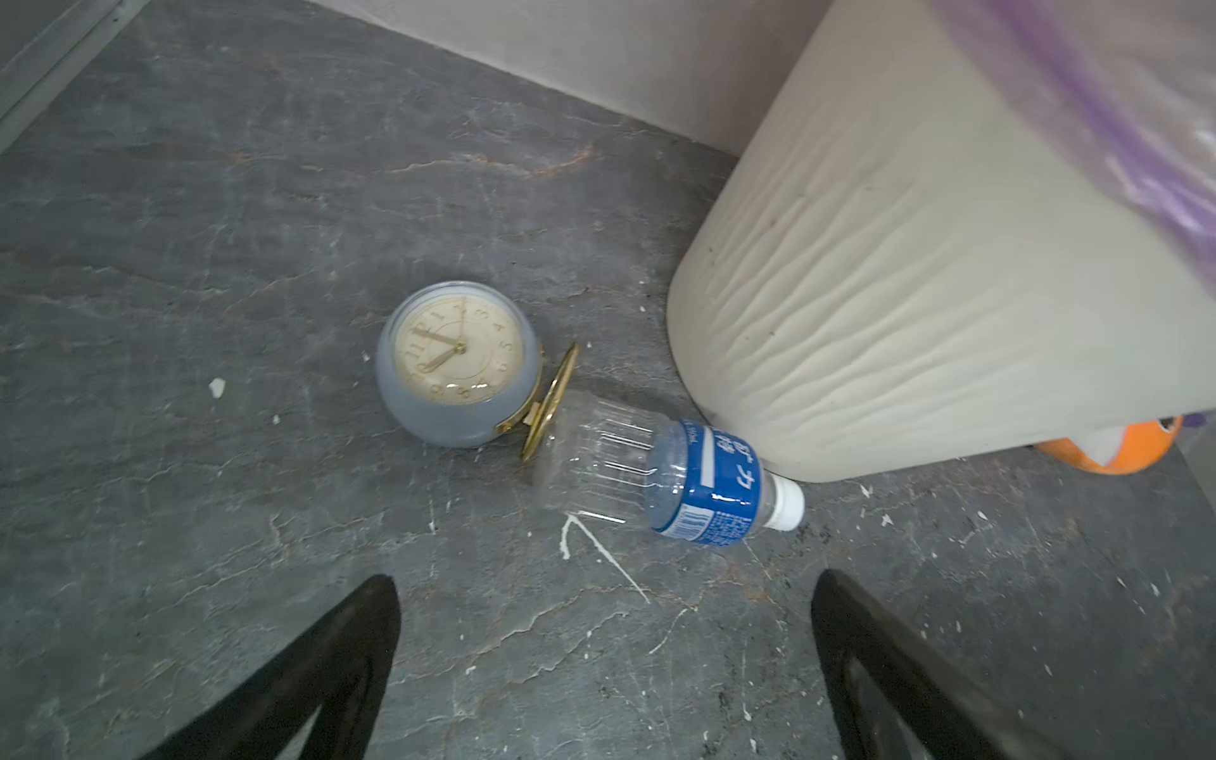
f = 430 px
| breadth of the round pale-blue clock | 9 centimetres |
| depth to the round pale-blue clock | 23 centimetres |
